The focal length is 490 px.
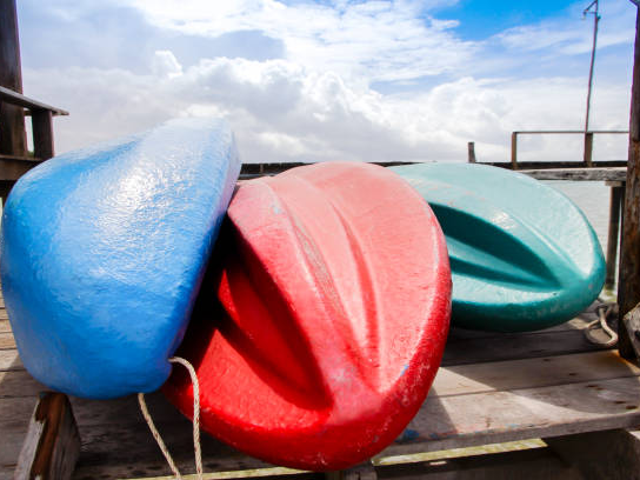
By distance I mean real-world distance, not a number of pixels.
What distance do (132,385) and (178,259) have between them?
1.04ft

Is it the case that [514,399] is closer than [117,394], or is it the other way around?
[117,394]

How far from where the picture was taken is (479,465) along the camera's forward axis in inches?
75.9

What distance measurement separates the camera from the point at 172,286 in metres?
1.20

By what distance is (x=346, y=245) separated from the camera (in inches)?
59.4

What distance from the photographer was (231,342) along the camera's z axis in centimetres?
136

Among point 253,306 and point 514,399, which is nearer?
point 253,306

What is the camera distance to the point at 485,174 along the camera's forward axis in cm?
264

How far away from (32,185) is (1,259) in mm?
242

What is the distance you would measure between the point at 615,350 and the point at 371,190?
4.40 ft

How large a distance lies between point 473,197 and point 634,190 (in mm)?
661

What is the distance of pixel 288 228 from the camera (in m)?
1.39

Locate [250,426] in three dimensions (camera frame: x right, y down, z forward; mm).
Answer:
(-160, 427, 1124)

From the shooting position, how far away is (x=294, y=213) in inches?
62.8

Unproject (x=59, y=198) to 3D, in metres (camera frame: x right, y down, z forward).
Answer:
(-0.73, -0.12, 1.39)

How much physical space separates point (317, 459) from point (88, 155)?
125cm

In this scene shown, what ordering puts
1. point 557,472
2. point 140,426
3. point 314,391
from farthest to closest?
point 557,472 > point 140,426 > point 314,391

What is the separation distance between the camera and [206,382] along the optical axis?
1.24 metres

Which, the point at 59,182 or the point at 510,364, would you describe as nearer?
the point at 59,182

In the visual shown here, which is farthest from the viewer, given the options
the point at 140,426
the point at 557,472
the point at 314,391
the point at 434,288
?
the point at 557,472

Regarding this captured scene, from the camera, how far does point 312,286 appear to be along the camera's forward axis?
1.23 meters

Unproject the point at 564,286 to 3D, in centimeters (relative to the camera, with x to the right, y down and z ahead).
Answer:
(96, 18, 191)

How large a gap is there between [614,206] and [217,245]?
6512 millimetres
